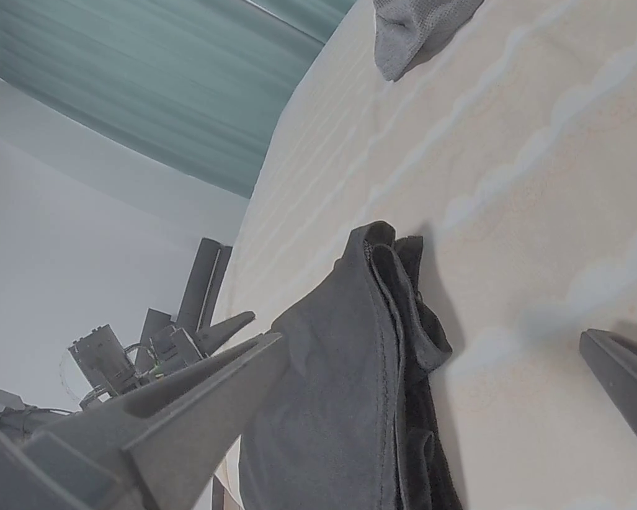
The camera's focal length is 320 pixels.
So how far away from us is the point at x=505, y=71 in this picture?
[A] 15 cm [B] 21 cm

A

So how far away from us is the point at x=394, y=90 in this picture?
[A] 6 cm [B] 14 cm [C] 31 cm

C

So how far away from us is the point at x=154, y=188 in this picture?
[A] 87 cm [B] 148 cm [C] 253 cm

C

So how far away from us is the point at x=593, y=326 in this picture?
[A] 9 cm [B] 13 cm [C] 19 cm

A

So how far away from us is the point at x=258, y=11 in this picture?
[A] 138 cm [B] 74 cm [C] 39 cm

A

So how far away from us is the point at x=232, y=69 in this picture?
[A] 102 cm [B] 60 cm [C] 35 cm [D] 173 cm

D

